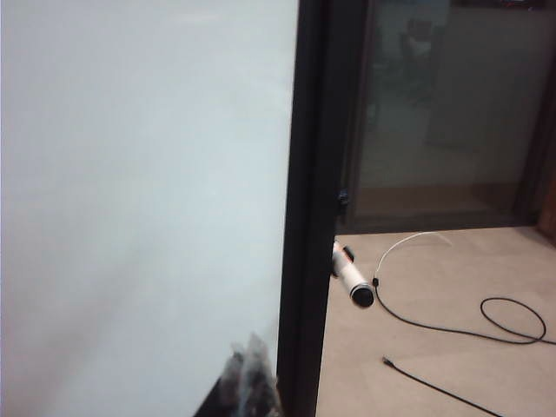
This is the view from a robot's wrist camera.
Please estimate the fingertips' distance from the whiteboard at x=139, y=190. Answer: 200mm
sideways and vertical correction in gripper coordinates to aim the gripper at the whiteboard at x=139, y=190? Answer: 92mm to the left, 49mm down
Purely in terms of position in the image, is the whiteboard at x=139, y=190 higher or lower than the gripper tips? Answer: higher
